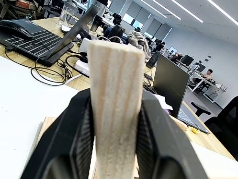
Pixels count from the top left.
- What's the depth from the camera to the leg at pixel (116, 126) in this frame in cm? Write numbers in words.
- seven centimetres
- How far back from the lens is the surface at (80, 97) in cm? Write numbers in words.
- eight centimetres
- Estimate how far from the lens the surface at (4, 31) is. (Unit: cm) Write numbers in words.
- fifty centimetres
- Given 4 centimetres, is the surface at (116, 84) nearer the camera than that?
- no
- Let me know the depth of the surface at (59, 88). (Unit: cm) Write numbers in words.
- forty-three centimetres
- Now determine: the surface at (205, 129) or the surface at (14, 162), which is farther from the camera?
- the surface at (205, 129)
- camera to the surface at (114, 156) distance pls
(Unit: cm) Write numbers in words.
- eight centimetres
